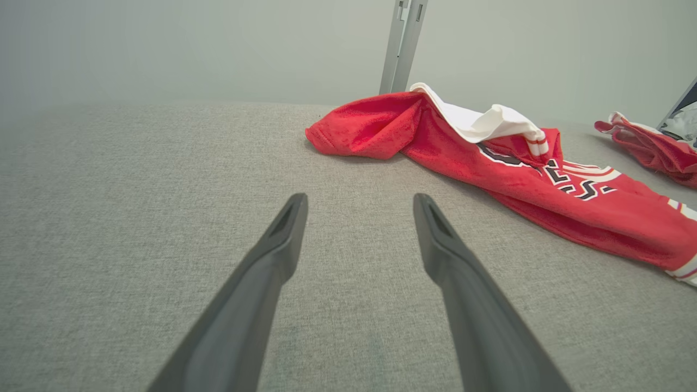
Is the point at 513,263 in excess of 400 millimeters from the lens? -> No.
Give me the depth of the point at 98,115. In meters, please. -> 0.314 meters, roughly.
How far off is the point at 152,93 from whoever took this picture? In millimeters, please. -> Roughly 628 millimeters from the viewpoint.
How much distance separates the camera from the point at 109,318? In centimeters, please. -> Roughly 14.3 centimeters.
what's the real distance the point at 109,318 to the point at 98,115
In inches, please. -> They're about 11.5 inches apart.
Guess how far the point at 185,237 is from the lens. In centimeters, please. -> Roughly 18.7 centimeters.
